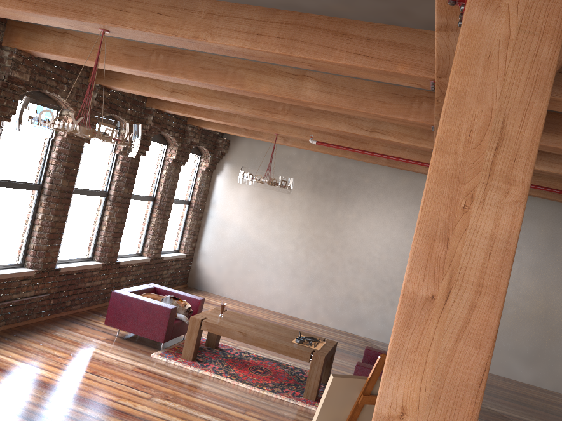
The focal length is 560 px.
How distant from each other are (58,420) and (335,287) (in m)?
6.69

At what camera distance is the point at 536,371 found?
9.92 meters

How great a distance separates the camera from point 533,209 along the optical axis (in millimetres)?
9997

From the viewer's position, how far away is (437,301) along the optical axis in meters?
1.68

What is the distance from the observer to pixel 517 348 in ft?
32.8

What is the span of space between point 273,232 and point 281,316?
5.43 ft

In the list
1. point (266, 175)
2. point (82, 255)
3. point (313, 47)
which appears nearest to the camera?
point (313, 47)

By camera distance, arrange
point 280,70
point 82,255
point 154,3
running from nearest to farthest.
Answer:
point 154,3
point 280,70
point 82,255

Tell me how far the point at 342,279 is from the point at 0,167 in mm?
6491

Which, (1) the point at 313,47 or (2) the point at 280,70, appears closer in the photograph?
(1) the point at 313,47

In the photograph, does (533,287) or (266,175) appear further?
(533,287)

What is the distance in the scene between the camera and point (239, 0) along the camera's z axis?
11.1ft

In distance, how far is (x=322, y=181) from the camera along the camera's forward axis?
36.2ft

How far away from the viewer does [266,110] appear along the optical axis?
6457mm

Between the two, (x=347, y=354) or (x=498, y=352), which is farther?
(x=498, y=352)

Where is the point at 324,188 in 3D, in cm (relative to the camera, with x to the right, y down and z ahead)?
(85, -44, 1101)

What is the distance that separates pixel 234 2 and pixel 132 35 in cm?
83

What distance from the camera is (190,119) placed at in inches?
390

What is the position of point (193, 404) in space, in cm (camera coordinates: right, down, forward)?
(-89, 198, 585)

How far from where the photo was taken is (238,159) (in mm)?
11497

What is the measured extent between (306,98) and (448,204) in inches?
130

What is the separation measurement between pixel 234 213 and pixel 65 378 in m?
6.06

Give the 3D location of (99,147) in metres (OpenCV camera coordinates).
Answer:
(-1.15, -0.40, 3.59)
